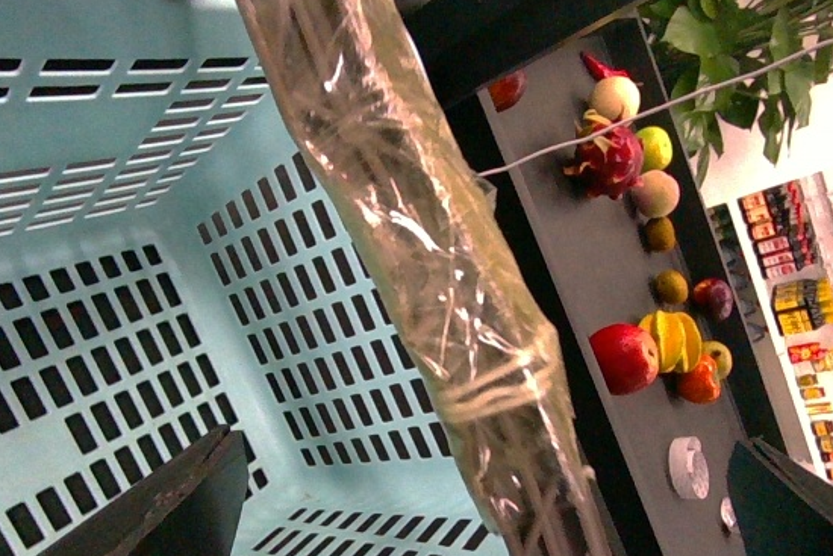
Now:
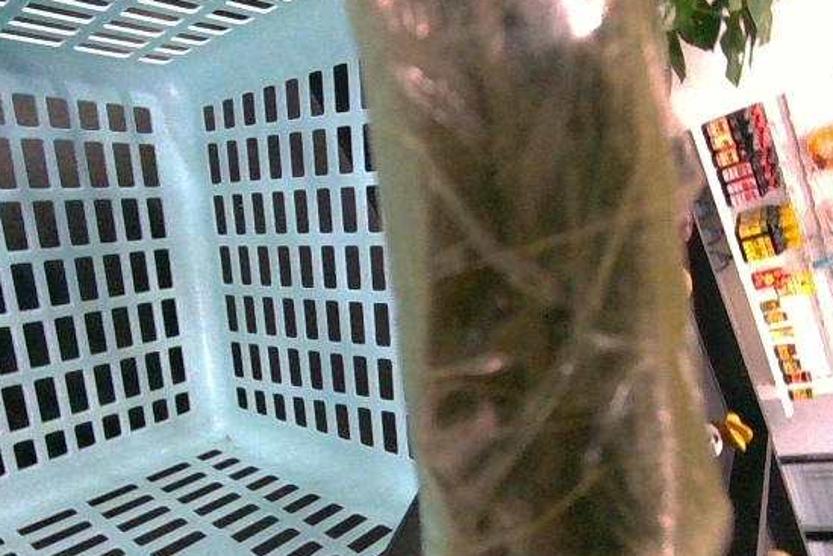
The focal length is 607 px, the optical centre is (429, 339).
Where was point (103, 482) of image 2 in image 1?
hidden
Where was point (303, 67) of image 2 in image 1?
hidden
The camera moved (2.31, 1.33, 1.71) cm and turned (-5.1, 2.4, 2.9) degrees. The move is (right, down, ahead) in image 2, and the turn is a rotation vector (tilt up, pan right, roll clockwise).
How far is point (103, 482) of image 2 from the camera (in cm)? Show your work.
Same point in image 1: hidden, so can't triangulate
Depth: about 30.9 cm
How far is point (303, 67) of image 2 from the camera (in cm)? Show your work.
Same point in image 1: hidden, so can't triangulate
Depth: about 27.8 cm
